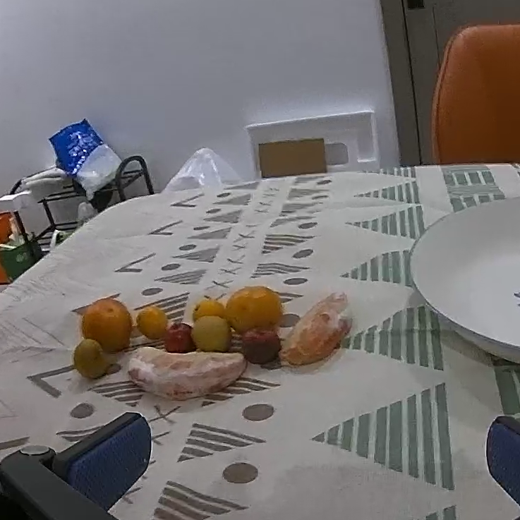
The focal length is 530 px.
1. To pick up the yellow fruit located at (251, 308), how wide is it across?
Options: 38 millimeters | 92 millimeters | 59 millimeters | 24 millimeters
38 millimeters
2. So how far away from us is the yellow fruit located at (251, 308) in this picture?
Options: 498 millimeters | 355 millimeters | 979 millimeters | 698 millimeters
355 millimeters
